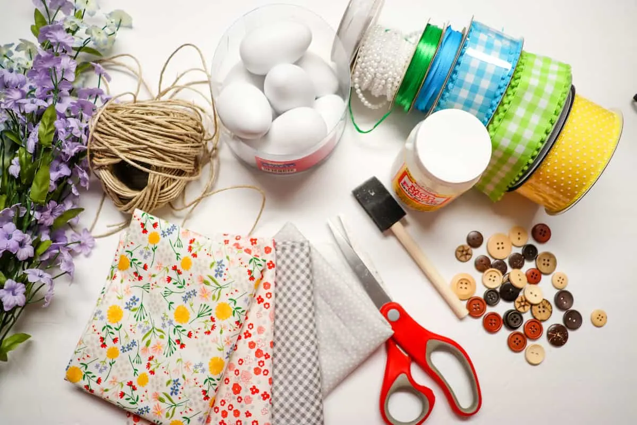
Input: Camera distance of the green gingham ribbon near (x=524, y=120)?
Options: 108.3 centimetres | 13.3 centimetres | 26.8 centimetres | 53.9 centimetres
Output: 53.9 centimetres
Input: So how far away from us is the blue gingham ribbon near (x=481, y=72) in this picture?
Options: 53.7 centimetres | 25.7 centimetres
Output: 53.7 centimetres
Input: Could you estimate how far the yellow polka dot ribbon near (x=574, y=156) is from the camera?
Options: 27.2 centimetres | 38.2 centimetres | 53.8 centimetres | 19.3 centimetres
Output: 53.8 centimetres
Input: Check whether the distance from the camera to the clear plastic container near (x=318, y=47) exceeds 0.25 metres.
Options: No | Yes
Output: Yes
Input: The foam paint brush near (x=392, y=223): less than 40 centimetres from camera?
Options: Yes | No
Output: No
